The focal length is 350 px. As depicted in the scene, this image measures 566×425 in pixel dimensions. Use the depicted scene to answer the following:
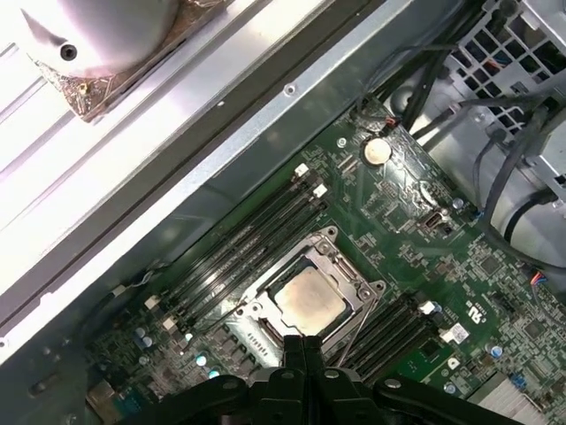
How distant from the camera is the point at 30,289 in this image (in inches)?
4.92

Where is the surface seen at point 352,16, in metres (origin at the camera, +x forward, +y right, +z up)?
(0.125, 0.026, 0.072)

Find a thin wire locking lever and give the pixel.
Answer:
[367, 314]

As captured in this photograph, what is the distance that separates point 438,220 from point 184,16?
0.265 meters

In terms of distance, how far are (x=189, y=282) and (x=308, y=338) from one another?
14.5cm

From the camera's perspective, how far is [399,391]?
104 millimetres

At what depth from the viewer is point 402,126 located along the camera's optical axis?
0.896ft

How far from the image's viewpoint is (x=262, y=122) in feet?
0.410

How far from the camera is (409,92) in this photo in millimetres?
286

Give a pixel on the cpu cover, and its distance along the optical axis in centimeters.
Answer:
(342, 266), 26.4 centimeters

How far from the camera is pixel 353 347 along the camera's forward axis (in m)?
0.264

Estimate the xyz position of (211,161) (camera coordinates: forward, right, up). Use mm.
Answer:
(125, -25, 20)

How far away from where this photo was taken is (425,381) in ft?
0.872

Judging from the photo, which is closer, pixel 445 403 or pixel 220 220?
pixel 445 403

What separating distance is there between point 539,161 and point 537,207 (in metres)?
0.112

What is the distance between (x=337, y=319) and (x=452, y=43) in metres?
0.222

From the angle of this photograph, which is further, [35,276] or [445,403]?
[35,276]

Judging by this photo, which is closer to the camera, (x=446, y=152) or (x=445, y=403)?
(x=445, y=403)

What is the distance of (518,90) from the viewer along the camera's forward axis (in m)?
0.239
